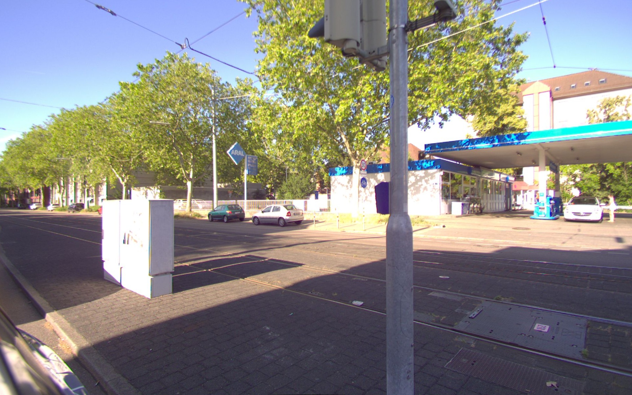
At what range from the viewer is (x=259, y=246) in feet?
34.2

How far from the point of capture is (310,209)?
82.7 ft

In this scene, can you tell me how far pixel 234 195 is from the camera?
5429cm

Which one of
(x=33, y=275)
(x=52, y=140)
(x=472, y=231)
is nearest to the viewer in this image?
(x=33, y=275)

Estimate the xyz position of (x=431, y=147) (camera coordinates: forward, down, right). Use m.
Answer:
(22.92, -3.29, 8.39)

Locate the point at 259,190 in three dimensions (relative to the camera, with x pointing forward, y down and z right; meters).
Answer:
(59.00, -1.03, -9.28)

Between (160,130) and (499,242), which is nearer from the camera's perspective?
(499,242)

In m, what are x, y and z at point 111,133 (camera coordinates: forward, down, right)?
(39.51, -7.35, -24.07)

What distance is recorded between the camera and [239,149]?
3097cm

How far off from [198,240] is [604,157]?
31.3m

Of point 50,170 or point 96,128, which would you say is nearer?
point 96,128

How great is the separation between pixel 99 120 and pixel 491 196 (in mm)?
47002

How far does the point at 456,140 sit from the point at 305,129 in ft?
33.1

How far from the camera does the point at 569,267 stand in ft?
21.6

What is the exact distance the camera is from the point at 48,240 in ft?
41.0

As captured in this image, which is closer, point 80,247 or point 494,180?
point 80,247

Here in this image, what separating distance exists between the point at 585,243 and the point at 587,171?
3717cm

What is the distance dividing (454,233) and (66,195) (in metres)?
91.8

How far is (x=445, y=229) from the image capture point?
53.9 ft

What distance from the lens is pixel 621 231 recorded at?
562 inches

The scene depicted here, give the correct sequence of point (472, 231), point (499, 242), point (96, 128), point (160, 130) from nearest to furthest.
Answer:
point (499, 242)
point (472, 231)
point (160, 130)
point (96, 128)

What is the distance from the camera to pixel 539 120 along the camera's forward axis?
49.3 meters

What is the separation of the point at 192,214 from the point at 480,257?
27841mm
